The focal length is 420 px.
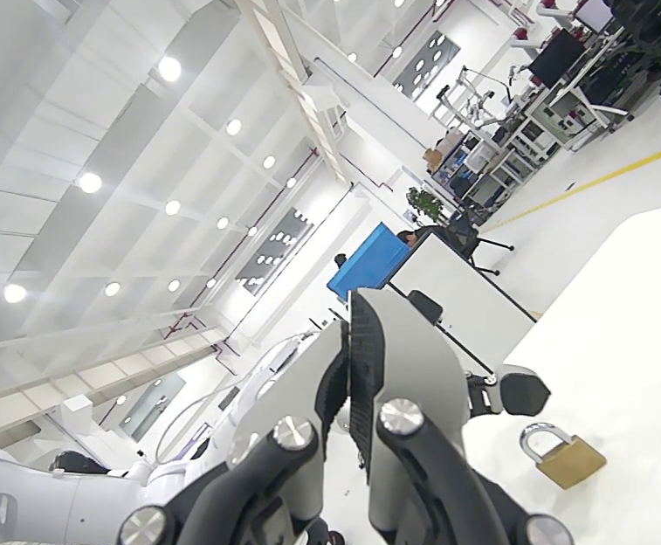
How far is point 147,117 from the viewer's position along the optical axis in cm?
400.4

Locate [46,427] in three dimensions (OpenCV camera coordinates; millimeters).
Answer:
(-3592, 1931, 4954)

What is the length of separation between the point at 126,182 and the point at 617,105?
554.3 centimetres

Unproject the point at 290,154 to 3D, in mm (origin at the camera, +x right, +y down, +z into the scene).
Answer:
(-565, -1845, 6601)

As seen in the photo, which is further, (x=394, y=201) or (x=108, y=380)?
(x=394, y=201)

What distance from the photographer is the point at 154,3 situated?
10.592 ft

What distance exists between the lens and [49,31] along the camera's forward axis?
2830 millimetres

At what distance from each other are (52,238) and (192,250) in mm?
2196

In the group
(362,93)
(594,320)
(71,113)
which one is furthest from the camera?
(362,93)

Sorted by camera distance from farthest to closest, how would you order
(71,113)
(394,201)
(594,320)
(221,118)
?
(394,201)
(221,118)
(71,113)
(594,320)

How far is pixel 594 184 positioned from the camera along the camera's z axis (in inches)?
156.13

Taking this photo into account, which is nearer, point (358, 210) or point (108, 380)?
point (108, 380)

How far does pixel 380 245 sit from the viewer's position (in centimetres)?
251.3

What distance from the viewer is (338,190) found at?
6.693 meters

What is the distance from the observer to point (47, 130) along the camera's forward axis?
3.177 m

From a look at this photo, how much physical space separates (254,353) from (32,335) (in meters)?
2.931

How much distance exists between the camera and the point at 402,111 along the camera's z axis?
5492mm

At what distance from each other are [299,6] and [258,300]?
3.810 meters

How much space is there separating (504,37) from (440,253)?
19.196 feet

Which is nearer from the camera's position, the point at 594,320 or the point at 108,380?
the point at 594,320

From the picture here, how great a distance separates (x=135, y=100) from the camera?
3819 millimetres

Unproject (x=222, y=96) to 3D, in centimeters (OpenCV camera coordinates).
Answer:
(-116.5, -196.2, 475.1)

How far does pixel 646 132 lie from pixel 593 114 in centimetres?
134.7
